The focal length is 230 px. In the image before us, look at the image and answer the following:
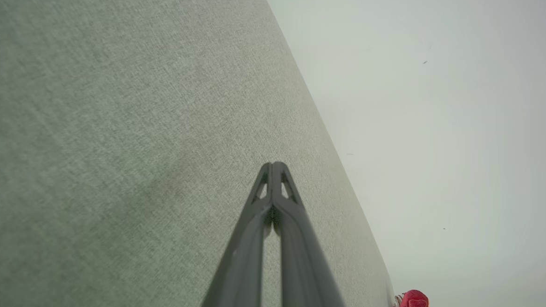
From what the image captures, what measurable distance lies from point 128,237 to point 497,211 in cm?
91.0

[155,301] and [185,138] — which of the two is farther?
[185,138]

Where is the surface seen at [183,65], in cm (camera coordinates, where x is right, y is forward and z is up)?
(-5.8, 14.7, 5.6)

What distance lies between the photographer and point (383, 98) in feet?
1.838

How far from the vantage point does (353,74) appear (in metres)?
0.544

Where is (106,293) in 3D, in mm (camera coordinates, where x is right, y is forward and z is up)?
(-71, 90, -60)

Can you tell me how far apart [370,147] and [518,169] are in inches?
15.19

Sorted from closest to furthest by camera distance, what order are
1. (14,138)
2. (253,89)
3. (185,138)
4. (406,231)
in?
(14,138) → (185,138) → (253,89) → (406,231)

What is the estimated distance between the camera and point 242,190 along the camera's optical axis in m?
0.164

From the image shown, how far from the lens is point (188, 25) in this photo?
0.528 ft

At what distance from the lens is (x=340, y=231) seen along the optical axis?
0.998 ft

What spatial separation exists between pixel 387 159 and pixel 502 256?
552mm

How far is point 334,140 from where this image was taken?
639mm

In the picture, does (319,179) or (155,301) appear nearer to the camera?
(155,301)

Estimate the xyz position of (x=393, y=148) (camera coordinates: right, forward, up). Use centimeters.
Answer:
(32.2, 61.8, 1.1)

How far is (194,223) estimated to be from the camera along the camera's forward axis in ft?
0.422

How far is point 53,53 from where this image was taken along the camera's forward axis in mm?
91

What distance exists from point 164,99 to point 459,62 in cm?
61.3

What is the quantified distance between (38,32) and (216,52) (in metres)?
0.109

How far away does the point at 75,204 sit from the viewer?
0.088 m

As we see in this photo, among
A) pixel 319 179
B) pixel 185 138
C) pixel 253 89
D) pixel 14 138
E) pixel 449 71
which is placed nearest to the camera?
pixel 14 138

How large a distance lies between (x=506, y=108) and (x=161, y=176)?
28.67 inches

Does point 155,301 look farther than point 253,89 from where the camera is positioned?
No
